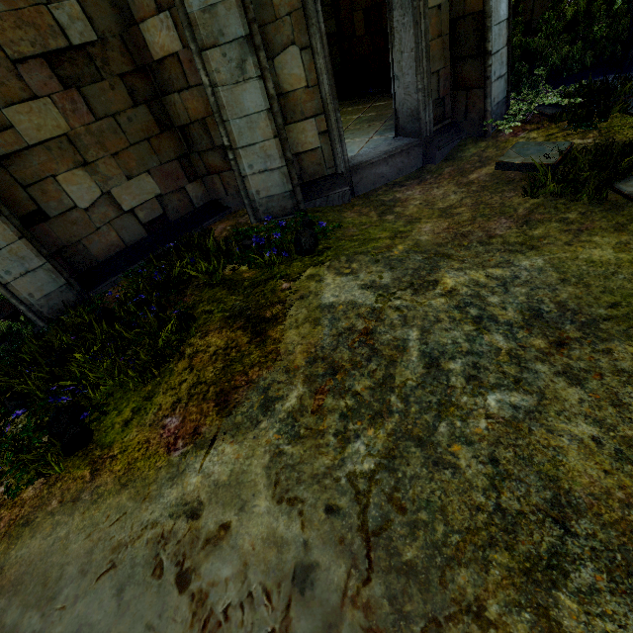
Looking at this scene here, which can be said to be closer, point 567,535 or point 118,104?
point 567,535

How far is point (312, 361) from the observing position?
3.00m

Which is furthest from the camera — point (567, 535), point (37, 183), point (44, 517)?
point (37, 183)

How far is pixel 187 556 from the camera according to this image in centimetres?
207

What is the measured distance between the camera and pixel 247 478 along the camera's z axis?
7.69 feet

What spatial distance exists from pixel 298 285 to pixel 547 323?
258cm

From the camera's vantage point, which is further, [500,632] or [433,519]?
[433,519]

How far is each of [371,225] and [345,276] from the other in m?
1.49

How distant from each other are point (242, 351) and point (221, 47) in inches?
161

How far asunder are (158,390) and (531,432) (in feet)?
10.6

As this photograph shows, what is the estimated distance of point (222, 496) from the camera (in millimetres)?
2295

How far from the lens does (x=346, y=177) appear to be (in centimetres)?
597

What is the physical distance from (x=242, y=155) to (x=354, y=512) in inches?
197

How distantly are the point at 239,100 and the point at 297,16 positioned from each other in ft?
4.81

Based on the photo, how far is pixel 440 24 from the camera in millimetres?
5406

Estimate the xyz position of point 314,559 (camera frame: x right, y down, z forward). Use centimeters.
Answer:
(-1, 145, 190)

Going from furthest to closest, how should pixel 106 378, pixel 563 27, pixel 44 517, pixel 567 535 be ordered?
pixel 563 27
pixel 106 378
pixel 44 517
pixel 567 535

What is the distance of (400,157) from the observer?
616 cm

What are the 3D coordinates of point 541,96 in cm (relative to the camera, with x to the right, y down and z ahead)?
(458, -448, 645)

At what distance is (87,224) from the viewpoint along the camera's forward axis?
16.8 ft

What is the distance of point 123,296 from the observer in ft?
15.1

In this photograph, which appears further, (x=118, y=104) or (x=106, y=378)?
(x=118, y=104)

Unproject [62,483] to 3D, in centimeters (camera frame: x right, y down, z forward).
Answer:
(-216, 142, 269)
